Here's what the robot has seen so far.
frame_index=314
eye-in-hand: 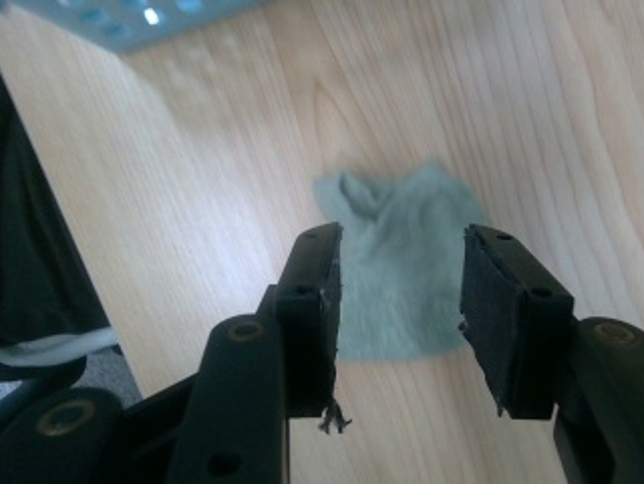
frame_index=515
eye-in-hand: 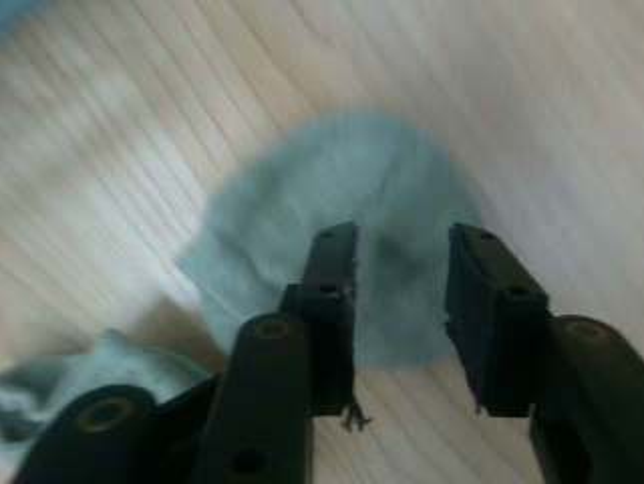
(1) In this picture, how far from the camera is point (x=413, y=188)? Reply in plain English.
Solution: The distance between the lens and point (x=413, y=188) is 13.9 centimeters.
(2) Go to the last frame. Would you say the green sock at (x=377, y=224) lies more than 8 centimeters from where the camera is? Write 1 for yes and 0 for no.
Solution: 1
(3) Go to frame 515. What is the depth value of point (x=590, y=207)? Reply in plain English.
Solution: The range from the camera to point (x=590, y=207) is 15.0 centimeters.
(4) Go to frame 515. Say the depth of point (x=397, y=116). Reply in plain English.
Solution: Looking through the camera, point (x=397, y=116) is about 14.7 centimeters away.
